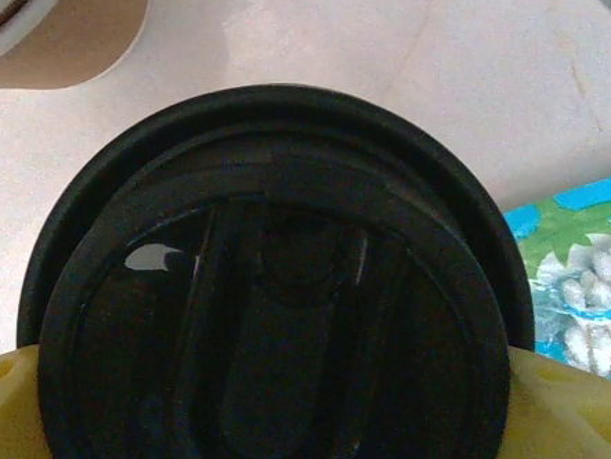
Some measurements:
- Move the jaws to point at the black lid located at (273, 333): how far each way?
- right by 0.0 inches, up by 0.7 inches
